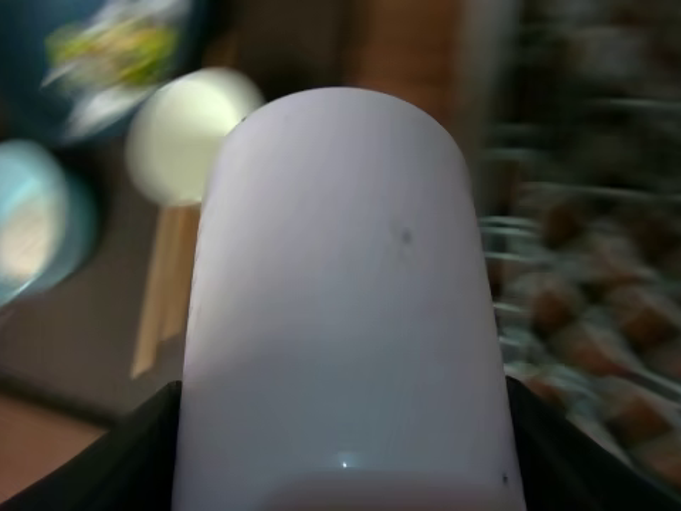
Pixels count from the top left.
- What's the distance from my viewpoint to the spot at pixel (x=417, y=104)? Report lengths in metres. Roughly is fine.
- About 0.32 m
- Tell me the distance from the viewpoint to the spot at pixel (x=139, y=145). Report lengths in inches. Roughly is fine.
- About 11 in
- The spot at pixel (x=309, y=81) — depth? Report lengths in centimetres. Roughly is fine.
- About 34 cm
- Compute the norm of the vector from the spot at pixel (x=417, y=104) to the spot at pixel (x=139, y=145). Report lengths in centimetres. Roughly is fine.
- About 19 cm
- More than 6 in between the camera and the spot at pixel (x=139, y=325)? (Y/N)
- Y
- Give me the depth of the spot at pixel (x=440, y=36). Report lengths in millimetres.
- About 322 mm
